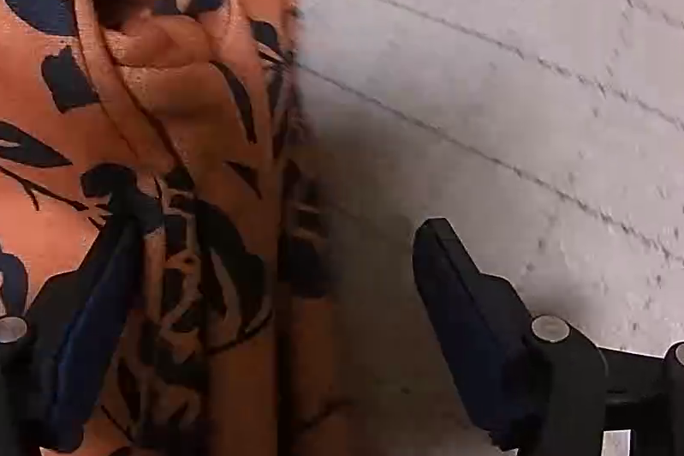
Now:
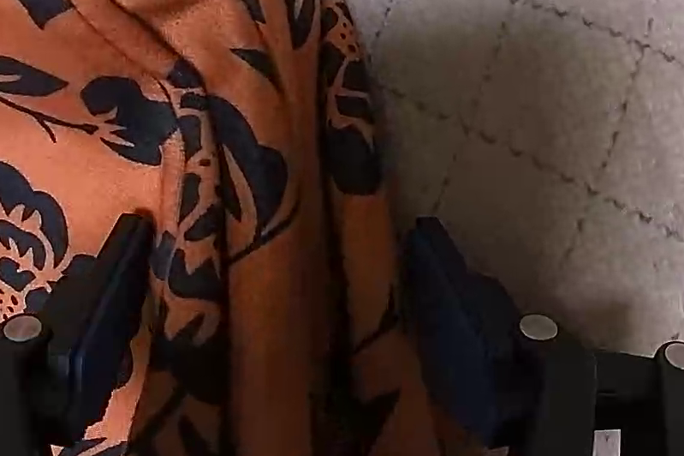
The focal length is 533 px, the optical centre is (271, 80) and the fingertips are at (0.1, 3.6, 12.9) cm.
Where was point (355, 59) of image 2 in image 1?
[311, 177]
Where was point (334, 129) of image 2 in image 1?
[290, 238]
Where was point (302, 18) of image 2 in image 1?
[278, 138]
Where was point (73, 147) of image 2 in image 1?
[56, 219]
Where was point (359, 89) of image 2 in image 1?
[313, 205]
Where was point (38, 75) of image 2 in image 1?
[38, 148]
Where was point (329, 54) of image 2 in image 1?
[289, 170]
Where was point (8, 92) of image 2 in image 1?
out of view
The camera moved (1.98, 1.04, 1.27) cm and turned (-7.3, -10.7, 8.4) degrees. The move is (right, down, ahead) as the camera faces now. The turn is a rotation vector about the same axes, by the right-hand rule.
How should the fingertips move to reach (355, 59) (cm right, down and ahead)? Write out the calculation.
Same point in image 1: (311, 177)
Lens distortion: small
With the camera's turn undone = (311, 177) rotated by (7.3, 10.7, -8.4) degrees = (421, 96)
Disparity in x = 421 - 355 = 66 px
Pixels from centre = 421 - 271 = 150 px
Depth = (focal length × move right - pixels from centre × move ahead) / disparity = (533 × 1.98 - 150 × 1.27) / 66 = (1055.34 - 190.5) / 66 = 864.84 / 66 = 13.1 cm
Right of the camera = (x - centre x) × depth / focal length = (355 - 271) × 13.1 / 533 = 2.1 cm
Down from the camera = (y - centre y) × depth / focal length = (59 - 80) × 13.1 / 533 = -0.5 cm
From the fingertips = (right, down, depth) - fingertips = (2.1, -0.5, 13.1) - (0.1, 3.6, 12.9) = (2.0, -4.1, 0.2) cm
Would the fingertips close on that exact spot? no
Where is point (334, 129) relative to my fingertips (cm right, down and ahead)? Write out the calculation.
Same point in image 1: (290, 238)
Lens distortion: small
With the camera's turn undone = (290, 238) rotated by (7.3, 10.7, -8.4) degrees = (407, 158)
Disparity in x = 407 - 334 = 73 px
Pixels from centre = 407 - 271 = 136 px
Depth = (focal length × move right - pixels from centre × move ahead) / disparity = (533 × 1.98 - 136 × 1.27) / 73 = (1055.34 - 172.72) / 73 = 882.62 / 73 = 12.1 cm
Right of the camera = (x - centre x) × depth / focal length = (334 - 271) × 12.1 / 533 = 1.4 cm
Down from the camera = (y - centre y) × depth / focal length = (129 - 80) × 12.1 / 533 = 1.1 cm
From the fingertips = (right, down, depth) - fingertips = (1.4, 1.1, 12.1) - (0.1, 3.6, 12.9) = (1.3, -2.5, -0.8) cm
Would the fingertips close on that exact spot? no
